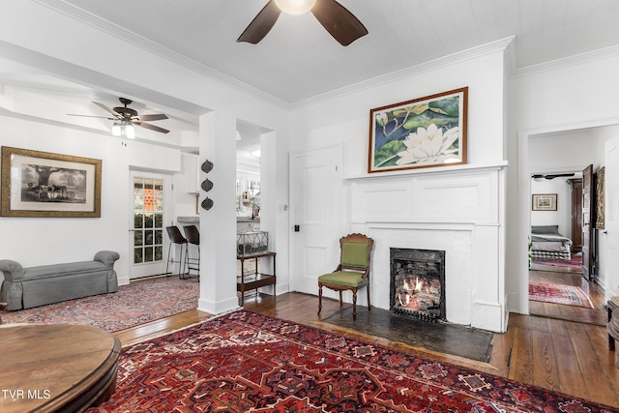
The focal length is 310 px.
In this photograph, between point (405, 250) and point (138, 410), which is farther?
point (405, 250)

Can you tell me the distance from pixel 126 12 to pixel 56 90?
232 cm

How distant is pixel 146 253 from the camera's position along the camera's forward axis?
6070 mm

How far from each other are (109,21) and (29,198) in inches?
129

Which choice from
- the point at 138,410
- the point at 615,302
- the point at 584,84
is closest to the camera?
the point at 138,410

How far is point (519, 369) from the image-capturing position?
7.86 feet

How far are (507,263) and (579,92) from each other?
2.06 m

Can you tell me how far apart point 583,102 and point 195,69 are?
4.33 meters

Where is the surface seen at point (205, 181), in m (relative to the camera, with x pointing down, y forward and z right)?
(-0.31, 3.85, -1.28)

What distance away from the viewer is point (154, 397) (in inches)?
80.5

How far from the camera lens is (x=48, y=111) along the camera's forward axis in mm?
4469

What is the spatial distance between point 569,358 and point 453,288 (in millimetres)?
1087

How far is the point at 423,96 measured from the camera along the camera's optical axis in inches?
147

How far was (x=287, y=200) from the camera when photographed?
4.91 metres

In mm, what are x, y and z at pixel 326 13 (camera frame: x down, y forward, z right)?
(-1323, 2133, 116)

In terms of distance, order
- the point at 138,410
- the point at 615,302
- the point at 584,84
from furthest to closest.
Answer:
the point at 584,84 → the point at 615,302 → the point at 138,410

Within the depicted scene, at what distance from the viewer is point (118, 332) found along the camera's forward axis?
3.18m

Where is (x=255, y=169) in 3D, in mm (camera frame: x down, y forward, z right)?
(-998, 8469, -1458)

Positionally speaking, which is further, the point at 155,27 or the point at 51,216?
the point at 51,216

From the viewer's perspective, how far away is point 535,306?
405cm

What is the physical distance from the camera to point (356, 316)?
143 inches

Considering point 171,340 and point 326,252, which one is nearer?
point 171,340

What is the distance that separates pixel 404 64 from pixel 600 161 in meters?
3.78
